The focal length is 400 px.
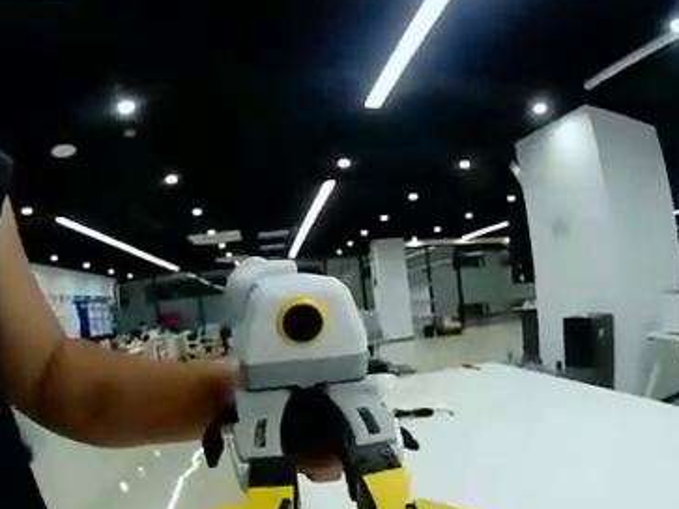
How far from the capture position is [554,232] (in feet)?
9.968

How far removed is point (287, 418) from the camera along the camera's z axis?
0.207 m

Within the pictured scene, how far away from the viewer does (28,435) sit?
3019mm

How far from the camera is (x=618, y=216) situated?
7.906ft

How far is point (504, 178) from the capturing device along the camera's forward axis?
477.3 cm

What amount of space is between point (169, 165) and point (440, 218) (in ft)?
12.391

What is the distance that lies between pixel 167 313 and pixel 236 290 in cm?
634.4

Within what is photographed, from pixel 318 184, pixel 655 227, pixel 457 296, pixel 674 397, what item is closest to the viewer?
pixel 674 397

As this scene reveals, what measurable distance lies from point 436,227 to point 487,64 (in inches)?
133.32

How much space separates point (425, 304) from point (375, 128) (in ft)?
10.428

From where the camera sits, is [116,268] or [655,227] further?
[116,268]

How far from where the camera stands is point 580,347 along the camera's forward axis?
2.446 metres

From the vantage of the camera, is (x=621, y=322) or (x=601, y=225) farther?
(x=601, y=225)

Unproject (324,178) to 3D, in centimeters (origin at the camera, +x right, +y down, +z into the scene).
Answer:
(-17.9, -90.8, 466.8)

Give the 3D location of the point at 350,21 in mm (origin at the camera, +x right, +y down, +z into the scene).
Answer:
(59, -1497, 2204)

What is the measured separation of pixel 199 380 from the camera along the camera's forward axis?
0.312 m

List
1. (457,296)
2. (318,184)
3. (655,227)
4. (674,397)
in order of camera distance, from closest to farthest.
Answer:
(674,397)
(655,227)
(318,184)
(457,296)

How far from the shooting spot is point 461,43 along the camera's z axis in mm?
2394

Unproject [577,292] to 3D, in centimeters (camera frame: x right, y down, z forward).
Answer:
(190.1, 23.4, 276.4)

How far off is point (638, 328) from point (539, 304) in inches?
40.85

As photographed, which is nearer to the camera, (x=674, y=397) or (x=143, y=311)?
(x=674, y=397)

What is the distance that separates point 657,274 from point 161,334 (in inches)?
256.41

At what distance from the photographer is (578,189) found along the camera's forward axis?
8.920ft
